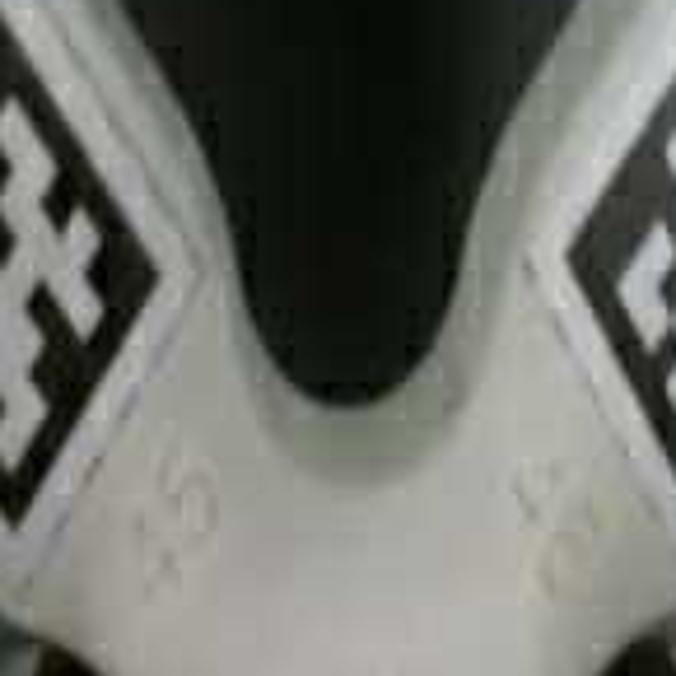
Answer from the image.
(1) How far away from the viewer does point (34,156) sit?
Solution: 6.0 cm
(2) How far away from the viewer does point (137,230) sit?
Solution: 6.2 cm
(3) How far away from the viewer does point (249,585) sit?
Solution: 7.1 cm
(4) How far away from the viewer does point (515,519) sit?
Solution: 7.1 cm
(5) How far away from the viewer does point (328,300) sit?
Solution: 11.6 cm
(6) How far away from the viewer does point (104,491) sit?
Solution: 6.7 cm
